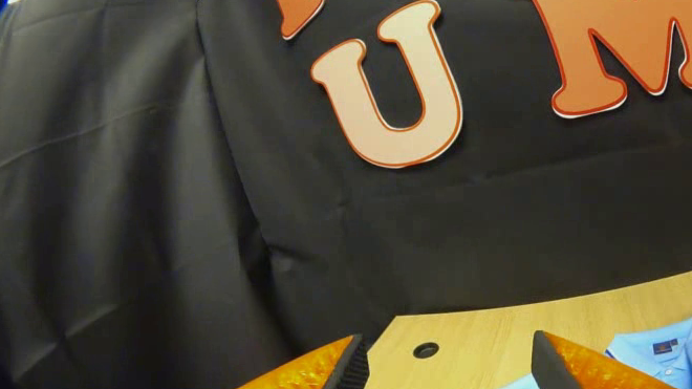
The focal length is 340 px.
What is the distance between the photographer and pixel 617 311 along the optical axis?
0.397 meters

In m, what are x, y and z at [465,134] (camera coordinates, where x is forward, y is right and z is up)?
(0.551, 0.204, 0.121)

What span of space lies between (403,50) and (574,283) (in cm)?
61.1

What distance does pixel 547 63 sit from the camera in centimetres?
41.7

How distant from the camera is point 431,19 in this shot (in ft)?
1.659

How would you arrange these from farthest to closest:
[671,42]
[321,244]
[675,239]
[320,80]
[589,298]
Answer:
[321,244], [320,80], [589,298], [675,239], [671,42]

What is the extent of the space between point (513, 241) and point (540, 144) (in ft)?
0.730

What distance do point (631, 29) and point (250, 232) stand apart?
97.2cm

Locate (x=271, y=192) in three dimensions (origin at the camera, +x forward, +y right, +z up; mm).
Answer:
(873, -200, 7)

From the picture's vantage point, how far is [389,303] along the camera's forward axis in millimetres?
821

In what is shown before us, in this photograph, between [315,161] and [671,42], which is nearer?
[671,42]

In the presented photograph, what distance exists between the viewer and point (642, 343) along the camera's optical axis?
0.953 ft

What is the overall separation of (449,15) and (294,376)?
23.64 inches

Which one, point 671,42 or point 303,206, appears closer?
point 671,42

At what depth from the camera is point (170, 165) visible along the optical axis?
0.804 metres

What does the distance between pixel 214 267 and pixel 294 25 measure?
689mm

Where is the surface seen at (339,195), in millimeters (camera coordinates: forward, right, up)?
(786, -17, -3)

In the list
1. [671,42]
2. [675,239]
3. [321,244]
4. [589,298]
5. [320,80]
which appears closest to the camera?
[671,42]

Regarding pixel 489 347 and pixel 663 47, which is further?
pixel 489 347

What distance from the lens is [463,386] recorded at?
0.426 metres

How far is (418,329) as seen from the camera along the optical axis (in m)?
0.669

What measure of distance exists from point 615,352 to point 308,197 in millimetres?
739

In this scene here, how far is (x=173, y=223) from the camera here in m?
0.781
